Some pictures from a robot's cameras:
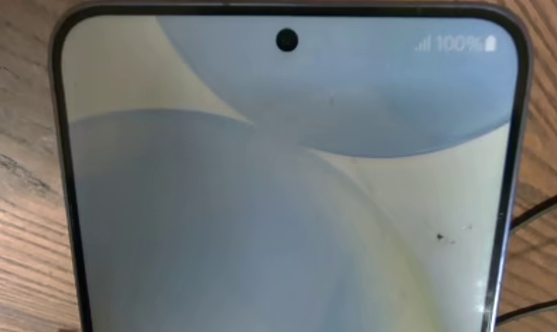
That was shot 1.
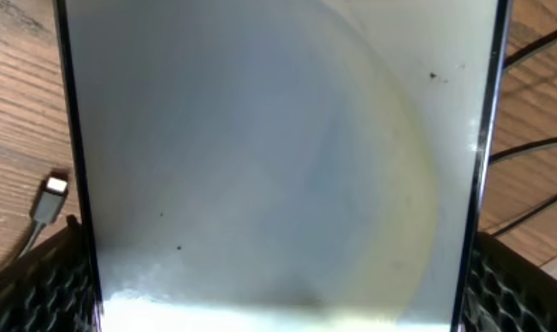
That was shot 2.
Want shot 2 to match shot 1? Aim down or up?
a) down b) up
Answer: b)
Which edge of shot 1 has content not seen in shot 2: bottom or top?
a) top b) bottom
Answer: a)
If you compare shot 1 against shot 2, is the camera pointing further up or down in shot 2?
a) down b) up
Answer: a)
